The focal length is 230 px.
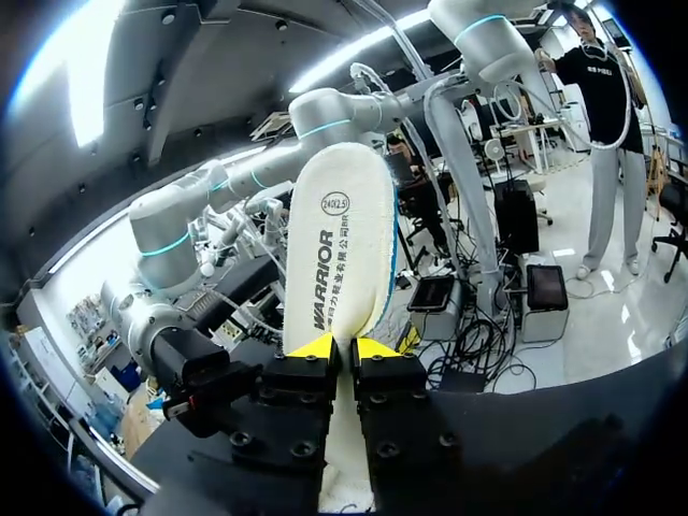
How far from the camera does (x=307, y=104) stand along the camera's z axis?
1.269ft

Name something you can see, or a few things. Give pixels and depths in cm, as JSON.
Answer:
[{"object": "insole", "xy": [339, 259], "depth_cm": 11.2}]

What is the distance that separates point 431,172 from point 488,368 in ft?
2.964

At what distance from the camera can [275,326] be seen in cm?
189.3

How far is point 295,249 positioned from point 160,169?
494.6 centimetres

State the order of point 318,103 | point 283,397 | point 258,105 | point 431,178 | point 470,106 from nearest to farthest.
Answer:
1. point 283,397
2. point 318,103
3. point 470,106
4. point 431,178
5. point 258,105

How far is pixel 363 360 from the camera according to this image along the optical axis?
0.086 meters

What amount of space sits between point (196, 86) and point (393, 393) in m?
4.096

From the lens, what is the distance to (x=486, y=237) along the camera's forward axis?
0.797 meters

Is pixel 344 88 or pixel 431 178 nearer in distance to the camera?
pixel 431 178

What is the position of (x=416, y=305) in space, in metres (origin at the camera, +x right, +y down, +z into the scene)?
(0.332, 0.250, 1.020)

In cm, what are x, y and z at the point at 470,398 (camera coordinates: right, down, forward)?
(16.2, 19.0, 21.9)

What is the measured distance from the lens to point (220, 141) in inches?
158.69

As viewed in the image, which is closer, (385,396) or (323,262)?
(385,396)

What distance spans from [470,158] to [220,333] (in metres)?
1.484

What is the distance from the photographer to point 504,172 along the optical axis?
9.269 ft

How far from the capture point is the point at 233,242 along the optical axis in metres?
1.387

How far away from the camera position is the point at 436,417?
53mm
